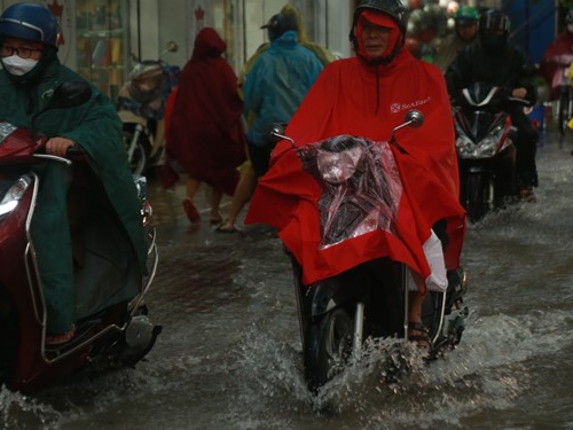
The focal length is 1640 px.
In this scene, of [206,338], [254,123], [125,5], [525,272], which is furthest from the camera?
[125,5]

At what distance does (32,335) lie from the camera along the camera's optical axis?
6246 mm

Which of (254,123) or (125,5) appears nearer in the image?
(254,123)

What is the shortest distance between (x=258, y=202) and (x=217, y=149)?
6712mm

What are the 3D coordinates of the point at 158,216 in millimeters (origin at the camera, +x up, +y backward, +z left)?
(-10, -14405, 1119)

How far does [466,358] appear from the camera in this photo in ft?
24.7

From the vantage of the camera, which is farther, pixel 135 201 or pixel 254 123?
pixel 254 123

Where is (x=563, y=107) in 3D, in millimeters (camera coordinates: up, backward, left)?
(1539, -23283, -3956)

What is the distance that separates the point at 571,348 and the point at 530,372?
2.07 feet

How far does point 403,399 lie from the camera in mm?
6682

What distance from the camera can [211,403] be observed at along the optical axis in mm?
6798

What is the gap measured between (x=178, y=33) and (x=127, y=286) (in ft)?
44.5

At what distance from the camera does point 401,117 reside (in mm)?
6923

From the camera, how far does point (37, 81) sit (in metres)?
6.72

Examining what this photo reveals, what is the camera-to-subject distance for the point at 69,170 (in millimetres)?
6549

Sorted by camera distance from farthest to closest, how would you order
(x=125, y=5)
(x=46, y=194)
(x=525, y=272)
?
(x=125, y=5), (x=525, y=272), (x=46, y=194)

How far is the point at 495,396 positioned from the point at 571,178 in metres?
11.0

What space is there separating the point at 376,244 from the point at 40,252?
128 centimetres

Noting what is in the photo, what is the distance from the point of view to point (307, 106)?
7060 mm

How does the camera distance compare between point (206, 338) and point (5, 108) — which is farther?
point (206, 338)

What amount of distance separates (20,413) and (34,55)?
1.44 meters

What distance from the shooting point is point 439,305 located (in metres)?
6.99

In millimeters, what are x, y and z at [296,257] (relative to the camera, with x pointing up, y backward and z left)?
(-170, -6565, -39)
